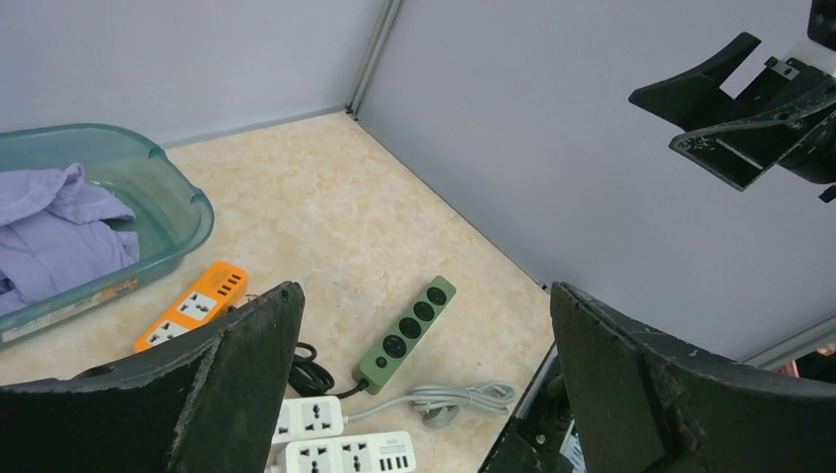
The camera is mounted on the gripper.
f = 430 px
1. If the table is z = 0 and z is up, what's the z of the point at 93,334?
~0.0 centimeters
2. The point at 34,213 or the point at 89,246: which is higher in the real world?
the point at 34,213
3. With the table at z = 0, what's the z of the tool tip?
~43.3 centimeters
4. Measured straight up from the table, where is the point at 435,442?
~0.0 centimeters
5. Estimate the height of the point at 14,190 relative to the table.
~9.8 centimeters
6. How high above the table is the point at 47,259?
~5.6 centimeters
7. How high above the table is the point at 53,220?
~7.5 centimeters
